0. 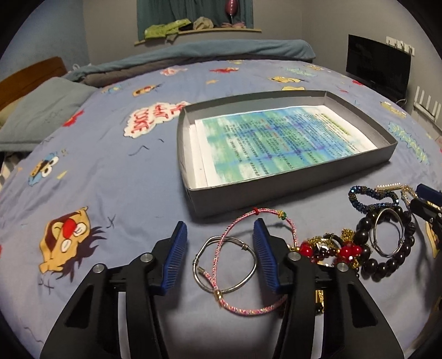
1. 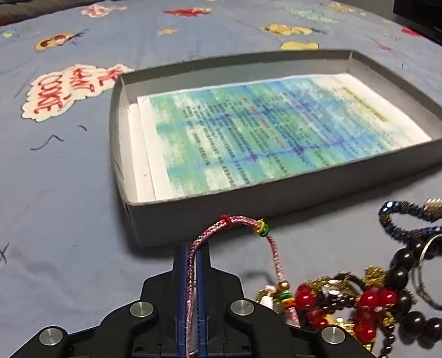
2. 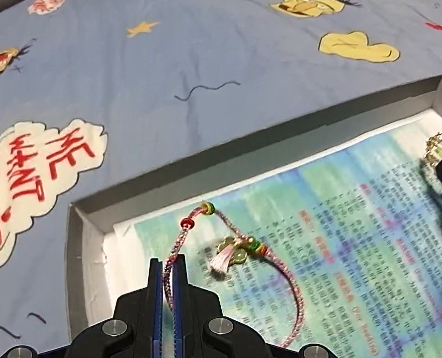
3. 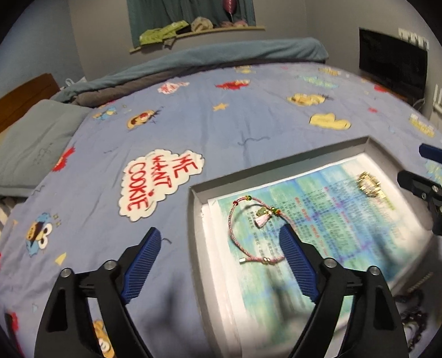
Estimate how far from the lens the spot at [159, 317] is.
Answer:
124 mm
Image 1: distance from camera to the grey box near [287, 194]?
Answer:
158 mm
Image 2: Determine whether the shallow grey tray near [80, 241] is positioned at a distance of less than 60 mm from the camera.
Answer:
no
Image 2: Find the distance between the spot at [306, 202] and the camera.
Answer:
175 mm
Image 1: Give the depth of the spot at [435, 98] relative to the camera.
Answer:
331 mm
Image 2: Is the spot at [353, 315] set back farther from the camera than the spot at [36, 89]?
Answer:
no
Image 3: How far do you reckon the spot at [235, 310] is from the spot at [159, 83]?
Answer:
1004 mm
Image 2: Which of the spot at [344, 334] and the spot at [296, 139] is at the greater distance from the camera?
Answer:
the spot at [296, 139]
